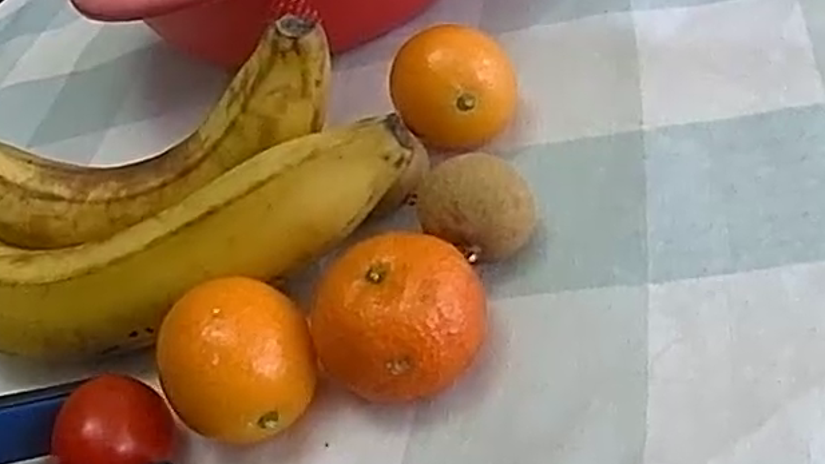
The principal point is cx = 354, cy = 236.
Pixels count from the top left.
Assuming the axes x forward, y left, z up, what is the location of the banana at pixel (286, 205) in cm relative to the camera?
(19.5, 1.8, 1.5)

